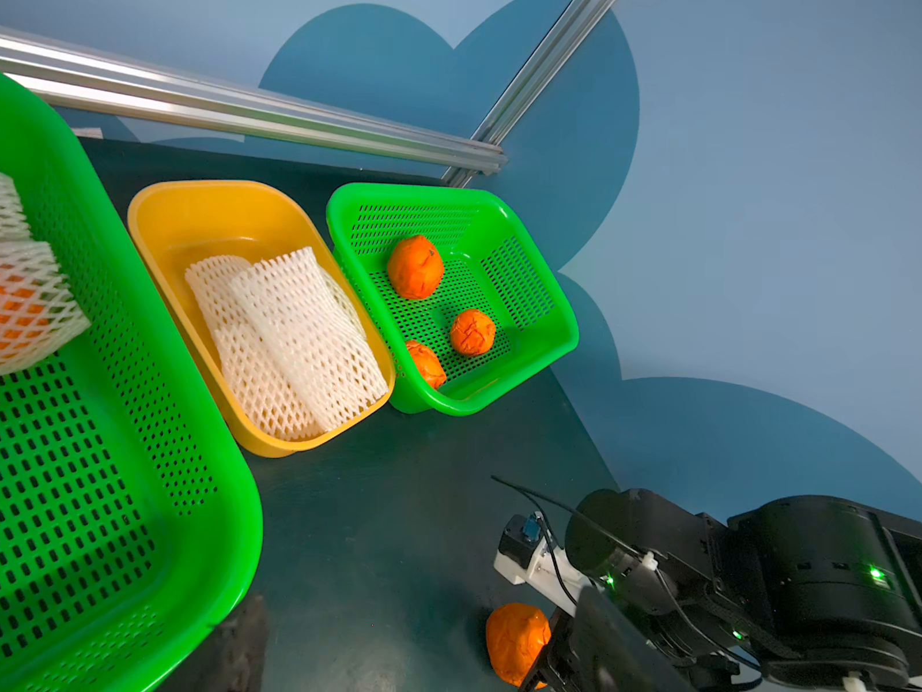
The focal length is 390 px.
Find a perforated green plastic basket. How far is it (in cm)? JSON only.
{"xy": [501, 279], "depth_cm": 61.8}
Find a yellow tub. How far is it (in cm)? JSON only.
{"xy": [189, 219], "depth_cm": 35.2}
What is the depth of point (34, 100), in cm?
24.8
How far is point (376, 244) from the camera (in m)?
0.482
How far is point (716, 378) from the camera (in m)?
0.562
